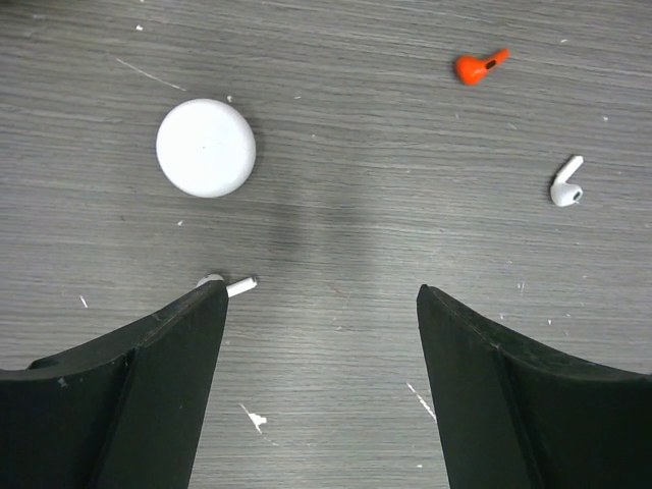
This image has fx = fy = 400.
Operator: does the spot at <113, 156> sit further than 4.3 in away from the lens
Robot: yes
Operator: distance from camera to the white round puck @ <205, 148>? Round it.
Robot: Estimated at 20 cm.
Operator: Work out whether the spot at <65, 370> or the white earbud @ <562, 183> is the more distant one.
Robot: The white earbud @ <562, 183> sits farther back.
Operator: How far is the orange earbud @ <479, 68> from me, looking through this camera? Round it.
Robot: Roughly 22 cm.
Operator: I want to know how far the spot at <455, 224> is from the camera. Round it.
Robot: Roughly 24 cm from the viewpoint.
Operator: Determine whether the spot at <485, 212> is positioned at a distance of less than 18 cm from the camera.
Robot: no
